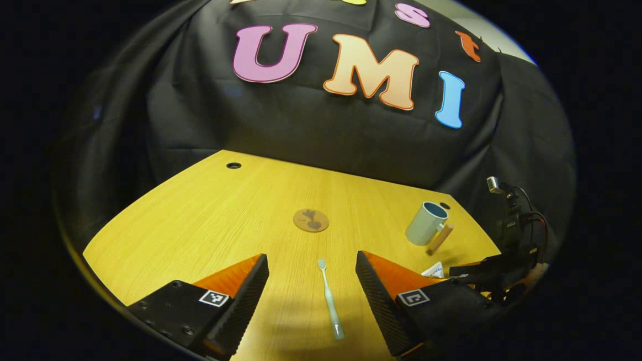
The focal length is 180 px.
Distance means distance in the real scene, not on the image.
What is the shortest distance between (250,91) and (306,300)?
2.301ft

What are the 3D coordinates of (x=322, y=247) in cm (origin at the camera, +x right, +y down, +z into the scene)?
(0.4, 14.5, 31.8)

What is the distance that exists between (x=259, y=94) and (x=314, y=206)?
1.593ft

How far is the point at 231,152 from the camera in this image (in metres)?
0.682

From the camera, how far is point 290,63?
1.580ft

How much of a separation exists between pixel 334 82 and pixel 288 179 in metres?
0.406

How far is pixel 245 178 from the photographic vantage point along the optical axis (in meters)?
0.507

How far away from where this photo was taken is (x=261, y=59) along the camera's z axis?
470mm

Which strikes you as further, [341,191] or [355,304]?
[341,191]

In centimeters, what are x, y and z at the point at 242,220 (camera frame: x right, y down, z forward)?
(-16.3, 9.5, 33.6)

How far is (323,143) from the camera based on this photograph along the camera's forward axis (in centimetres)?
64.2

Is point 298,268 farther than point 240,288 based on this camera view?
Yes

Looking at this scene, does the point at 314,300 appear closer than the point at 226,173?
Yes

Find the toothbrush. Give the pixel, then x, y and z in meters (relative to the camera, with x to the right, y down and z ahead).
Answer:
(329, 298), at (0.015, 0.198, 0.209)

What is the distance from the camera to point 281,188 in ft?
1.645

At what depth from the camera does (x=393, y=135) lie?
611 mm

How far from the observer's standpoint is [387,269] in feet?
0.360

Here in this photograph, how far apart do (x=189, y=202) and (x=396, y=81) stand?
2.524ft
